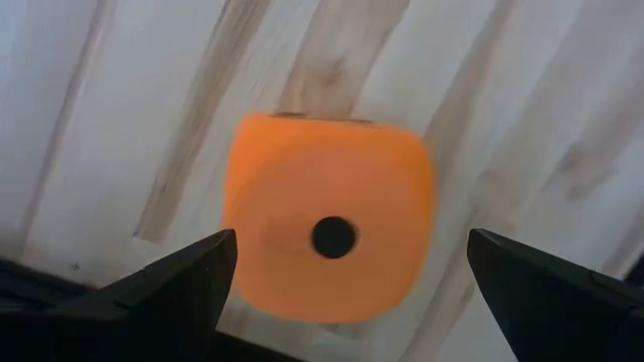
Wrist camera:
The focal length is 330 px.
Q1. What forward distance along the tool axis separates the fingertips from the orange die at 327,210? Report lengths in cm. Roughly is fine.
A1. 1

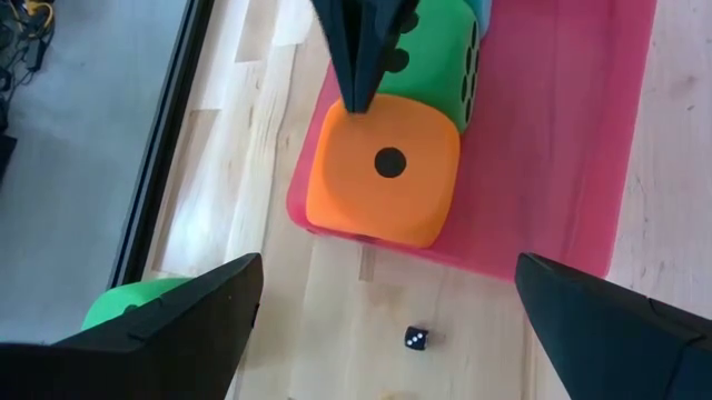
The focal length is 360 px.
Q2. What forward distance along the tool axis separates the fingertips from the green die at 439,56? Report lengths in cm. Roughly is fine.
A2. 13

